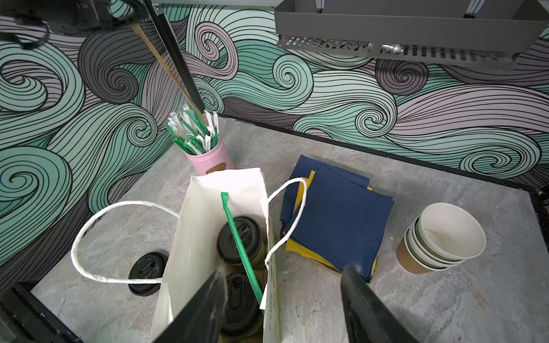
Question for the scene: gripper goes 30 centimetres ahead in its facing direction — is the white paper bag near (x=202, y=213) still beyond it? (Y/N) N
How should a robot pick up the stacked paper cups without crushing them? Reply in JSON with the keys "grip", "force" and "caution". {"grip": "close around the sides of the stack", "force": "light", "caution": "paper walls dent easily and the cups may separate"}
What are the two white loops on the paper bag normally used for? Carrying the bag by hand
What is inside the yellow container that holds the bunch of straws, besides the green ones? The container is pink; it also holds white ones.
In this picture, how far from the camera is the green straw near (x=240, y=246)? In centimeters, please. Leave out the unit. 31.5
